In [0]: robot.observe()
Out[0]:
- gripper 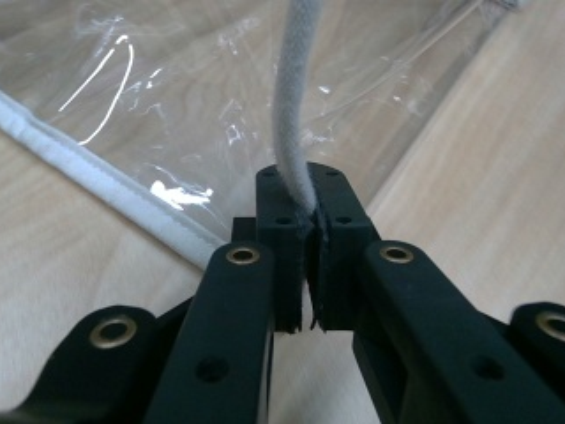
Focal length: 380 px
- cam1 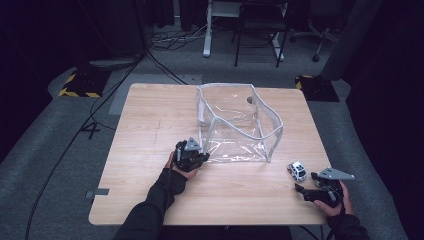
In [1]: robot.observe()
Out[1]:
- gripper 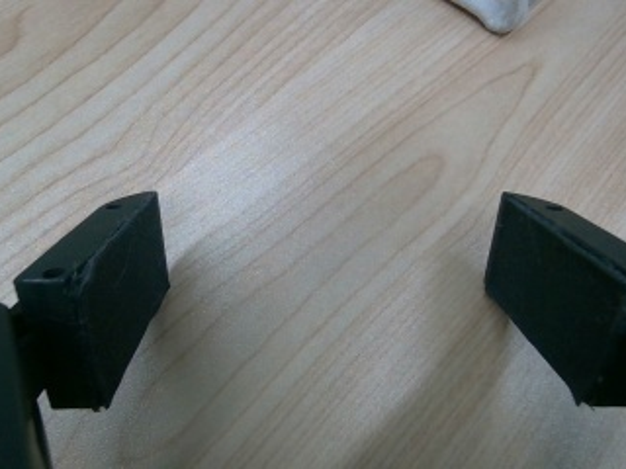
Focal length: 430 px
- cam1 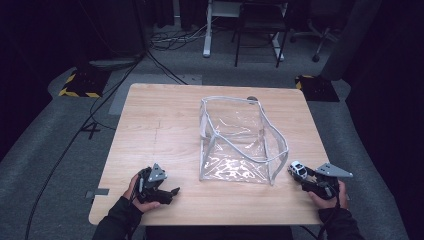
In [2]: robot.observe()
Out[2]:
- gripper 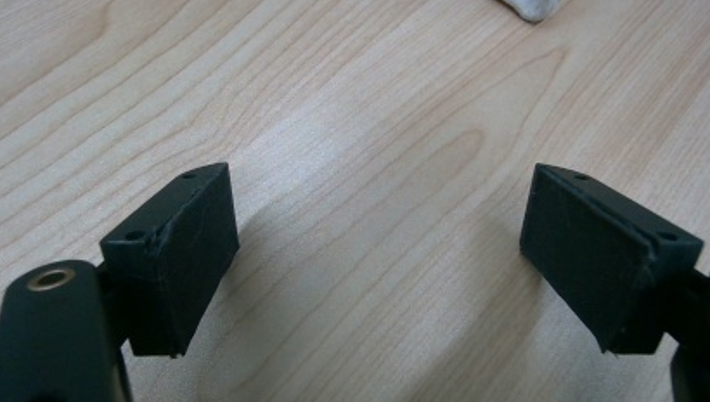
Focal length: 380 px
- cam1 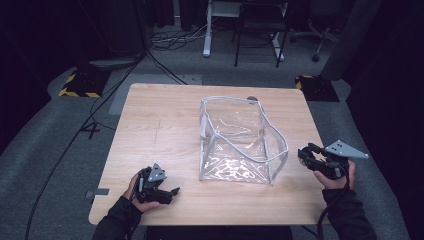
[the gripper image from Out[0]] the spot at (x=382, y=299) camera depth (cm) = 6.9
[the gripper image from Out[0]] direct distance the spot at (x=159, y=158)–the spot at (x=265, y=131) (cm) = 4.4
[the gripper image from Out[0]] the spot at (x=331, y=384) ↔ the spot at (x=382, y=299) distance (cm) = 5.6
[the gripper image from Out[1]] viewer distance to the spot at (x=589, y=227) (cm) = 8.2
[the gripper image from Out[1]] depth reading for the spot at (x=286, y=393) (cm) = 10.1
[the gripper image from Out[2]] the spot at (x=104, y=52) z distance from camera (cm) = 13.7
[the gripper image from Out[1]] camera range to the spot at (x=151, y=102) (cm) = 13.2
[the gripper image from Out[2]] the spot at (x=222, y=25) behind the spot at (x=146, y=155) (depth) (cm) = 2.2
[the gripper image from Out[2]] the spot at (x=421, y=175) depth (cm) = 12.0
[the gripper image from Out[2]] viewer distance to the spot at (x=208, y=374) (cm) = 9.7
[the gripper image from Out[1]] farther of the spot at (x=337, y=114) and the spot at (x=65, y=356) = spot at (x=337, y=114)
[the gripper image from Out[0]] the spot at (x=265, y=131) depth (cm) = 16.0
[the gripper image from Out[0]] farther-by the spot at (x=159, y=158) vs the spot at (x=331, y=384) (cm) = 3.2
